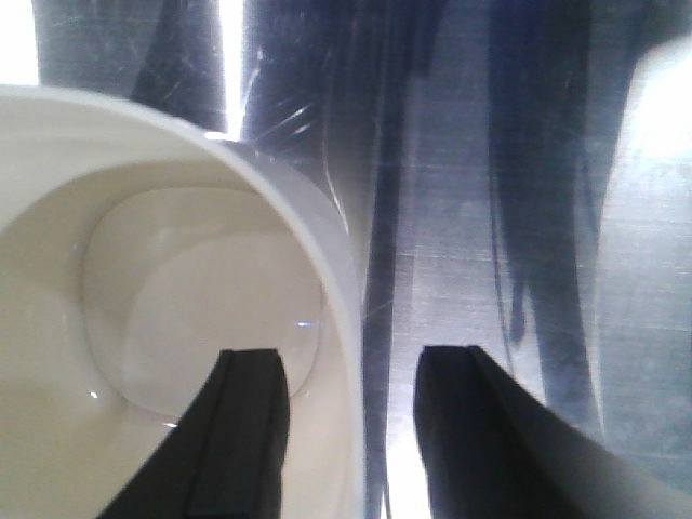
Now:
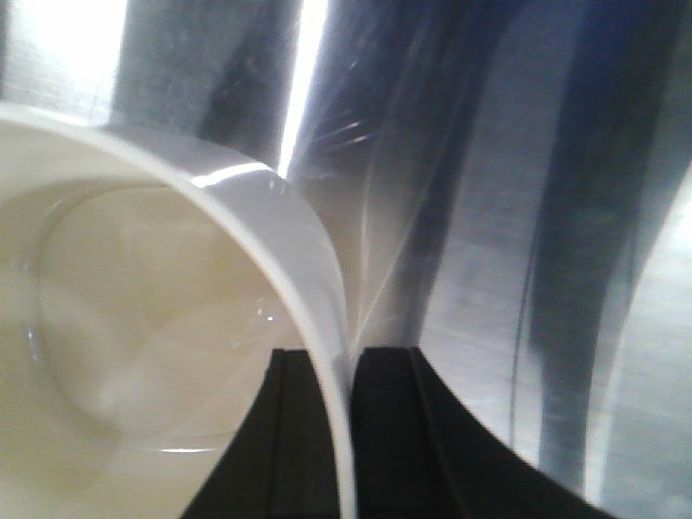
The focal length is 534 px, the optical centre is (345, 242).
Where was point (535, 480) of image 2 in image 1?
on the gripper
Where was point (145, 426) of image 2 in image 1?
hidden
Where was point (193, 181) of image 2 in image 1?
[208, 134]
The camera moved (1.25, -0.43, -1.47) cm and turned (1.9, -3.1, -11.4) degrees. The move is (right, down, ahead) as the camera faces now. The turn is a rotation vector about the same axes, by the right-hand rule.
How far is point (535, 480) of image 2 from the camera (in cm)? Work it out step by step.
In image 1: it moves with the camera, so can't triangulate
Depth by eye: about 6.9 cm
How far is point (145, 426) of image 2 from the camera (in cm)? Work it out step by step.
In image 1: hidden, so can't triangulate
Depth by eye: about 18.3 cm
